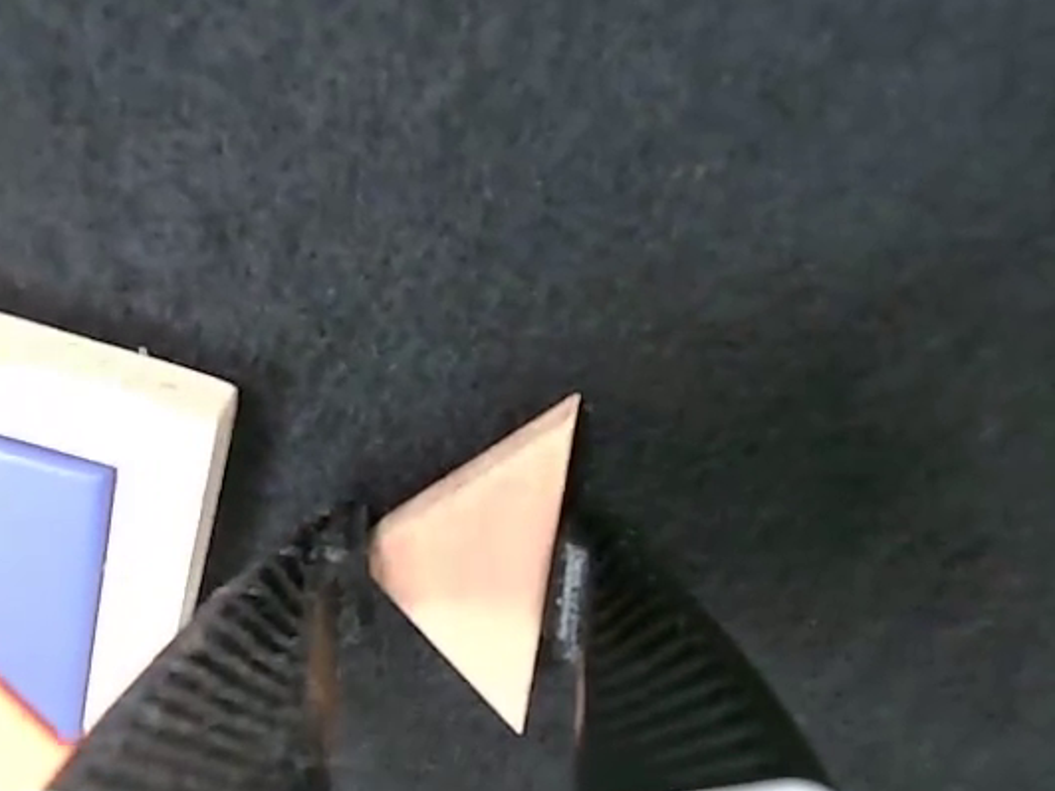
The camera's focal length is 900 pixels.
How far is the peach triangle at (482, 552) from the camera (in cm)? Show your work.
Actual span ≈ 2.4 cm
Edge pixels: (371, 533), (549, 564)
Apparent span = √((549 - 371)² + (564 - 533)²) = 181 px
Depth = focal length × actual span / apparent span = 900 × 2.4 / 181 = 11.9 cm
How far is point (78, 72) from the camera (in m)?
0.098
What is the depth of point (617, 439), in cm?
11.8
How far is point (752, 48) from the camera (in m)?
0.096
